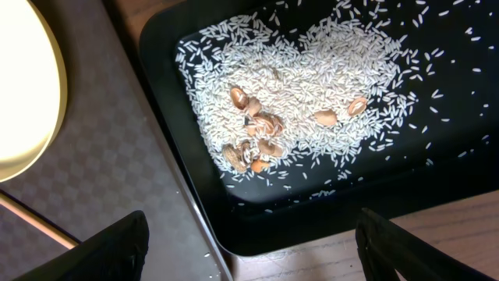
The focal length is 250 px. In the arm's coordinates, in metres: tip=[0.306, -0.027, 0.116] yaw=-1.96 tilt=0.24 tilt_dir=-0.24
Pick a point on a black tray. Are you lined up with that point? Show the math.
Black tray: pixel (404, 186)
Spot straight below the gripper: (253, 153)
Error right in the picture ~ 0.126 m
Error up in the picture ~ -0.026 m
Picture right, in the arm's axes = (cos(yaw), sin(yaw)) = (cos(-1.96), sin(-1.96)) = (-0.379, -0.925)
Picture up, in the arm's axes = (-sin(yaw), cos(yaw)) = (0.925, -0.379)
Move = error right * picture right + error up * picture up = 0.126 * (-0.379, -0.925) + (-0.026) * (0.925, -0.379) = (-0.072, -0.107) m
Target = tip + move = (0.306, -0.027) + (-0.072, -0.107) = (0.234, -0.134) m
Length of the move = sqrt((-0.072)**2 + (-0.107)**2) = 0.129 m
Lined up (within 0.02 m)? 0.129 >= 0.02, so no
